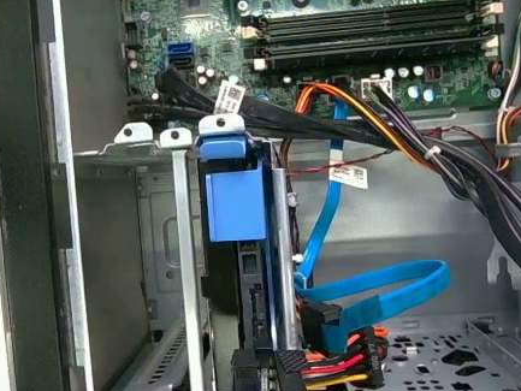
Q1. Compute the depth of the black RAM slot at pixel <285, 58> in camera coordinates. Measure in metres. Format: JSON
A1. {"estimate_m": 0.297}

